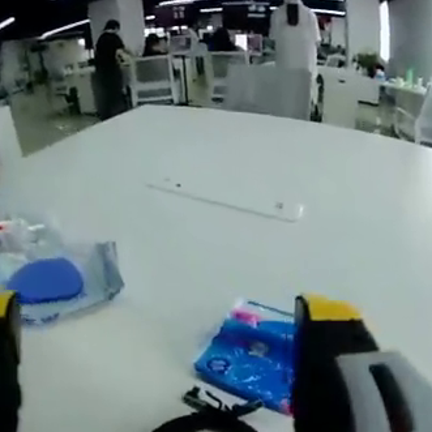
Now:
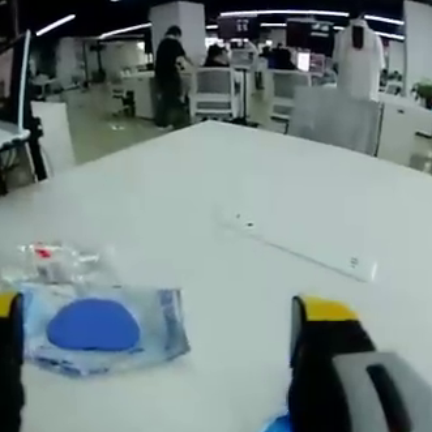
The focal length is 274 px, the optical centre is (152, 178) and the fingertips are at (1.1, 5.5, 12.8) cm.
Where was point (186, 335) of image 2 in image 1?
[120, 275]
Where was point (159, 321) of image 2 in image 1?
[99, 268]
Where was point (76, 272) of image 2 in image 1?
[26, 240]
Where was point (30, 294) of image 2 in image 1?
out of view
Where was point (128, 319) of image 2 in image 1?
[73, 271]
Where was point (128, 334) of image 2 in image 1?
[73, 284]
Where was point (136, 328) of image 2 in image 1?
[80, 277]
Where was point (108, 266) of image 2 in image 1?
[54, 232]
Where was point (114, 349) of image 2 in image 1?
[62, 297]
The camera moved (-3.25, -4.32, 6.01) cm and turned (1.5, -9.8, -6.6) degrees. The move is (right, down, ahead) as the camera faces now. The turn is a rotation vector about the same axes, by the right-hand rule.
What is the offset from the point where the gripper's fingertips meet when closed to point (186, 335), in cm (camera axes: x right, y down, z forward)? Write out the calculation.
Same point in image 1: (120, 275)
Lens distortion: too large to triangulate
Depth by eye ≈ 24.9 cm
Right of the camera ≈ 3.5 cm
Down from the camera ≈ 16.3 cm
Offset = (right, down, depth) - fingertips = (3.5, 16.3, 24.9) - (1.1, 5.5, 12.8) = (2.4, 10.8, 12.1) cm
Is that point where the fingertips would close? no
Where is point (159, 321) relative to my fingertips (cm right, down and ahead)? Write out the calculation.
Same point in image 1: (99, 268)
Lens distortion: too large to triangulate
Depth by eye ≈ 28.2 cm
Right of the camera ≈ 0.8 cm
Down from the camera ≈ 16.3 cm
Offset = (right, down, depth) - fingertips = (0.8, 16.3, 28.2) - (1.1, 5.5, 12.8) = (-0.3, 10.8, 15.4) cm
Is that point where the fingertips would close? no
